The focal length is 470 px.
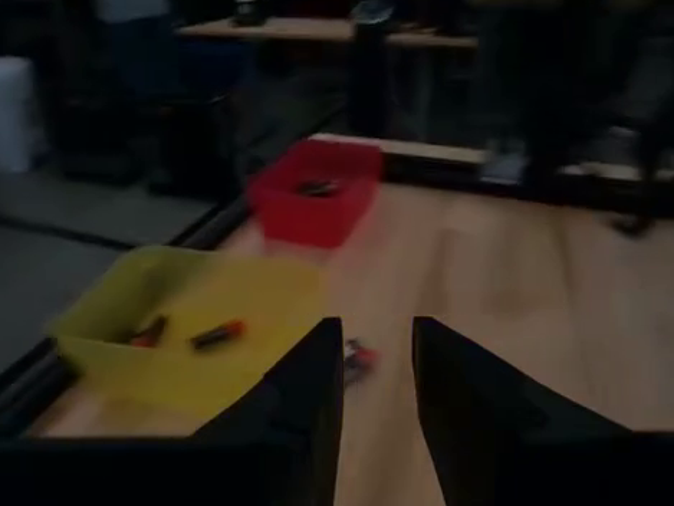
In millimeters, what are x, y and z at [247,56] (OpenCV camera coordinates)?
(-605, -1333, 3160)

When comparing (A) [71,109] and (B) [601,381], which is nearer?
(B) [601,381]

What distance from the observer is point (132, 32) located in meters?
2.949

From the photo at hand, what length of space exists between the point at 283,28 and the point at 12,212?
1913 mm

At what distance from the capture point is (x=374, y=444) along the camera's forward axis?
32.6 cm

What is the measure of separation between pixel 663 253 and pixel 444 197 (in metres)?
0.271

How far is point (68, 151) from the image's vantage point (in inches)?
112.55

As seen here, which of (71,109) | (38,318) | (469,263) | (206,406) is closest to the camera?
(206,406)

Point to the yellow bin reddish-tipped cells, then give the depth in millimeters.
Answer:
(219, 334), 409 millimeters

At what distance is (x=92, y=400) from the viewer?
0.360m

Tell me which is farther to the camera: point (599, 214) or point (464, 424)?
point (599, 214)

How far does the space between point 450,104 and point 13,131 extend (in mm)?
2830

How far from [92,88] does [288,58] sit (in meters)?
1.427

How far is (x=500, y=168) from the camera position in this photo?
693mm

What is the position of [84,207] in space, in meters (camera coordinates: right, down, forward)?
(-1.385, -0.247, 2.534)

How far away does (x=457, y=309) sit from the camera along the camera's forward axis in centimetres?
45.3

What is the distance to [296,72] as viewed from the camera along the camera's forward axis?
358.7 centimetres

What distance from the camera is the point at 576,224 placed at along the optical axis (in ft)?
1.950
